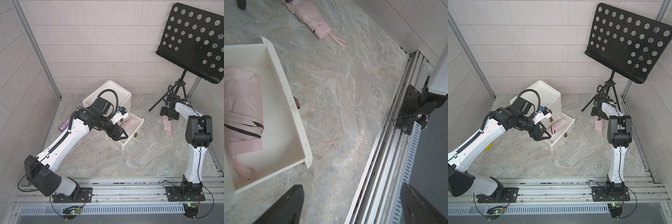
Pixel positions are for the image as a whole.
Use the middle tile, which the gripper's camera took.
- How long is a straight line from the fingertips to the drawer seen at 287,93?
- 23.5 cm
